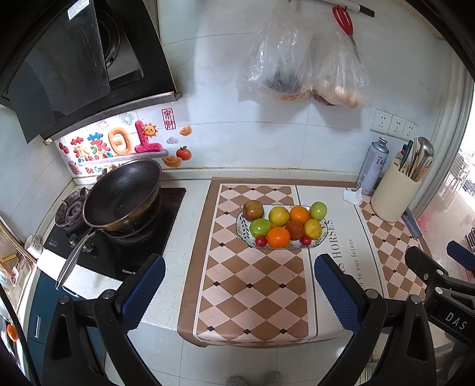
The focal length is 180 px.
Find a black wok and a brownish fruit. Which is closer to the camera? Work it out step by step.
Black wok: pixel (124, 194), depth ≈ 57.6 cm
Brownish fruit: pixel (253, 209), depth ≈ 51.3 cm
Comparison: 51.3 < 57.6
Closer to the camera: brownish fruit
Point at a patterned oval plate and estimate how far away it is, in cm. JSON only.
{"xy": [243, 231], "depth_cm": 52.3}
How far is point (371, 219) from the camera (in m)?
0.539
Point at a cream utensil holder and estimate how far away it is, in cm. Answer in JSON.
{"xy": [393, 189], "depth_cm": 45.5}
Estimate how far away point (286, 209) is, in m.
0.518
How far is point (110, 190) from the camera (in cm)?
55.3
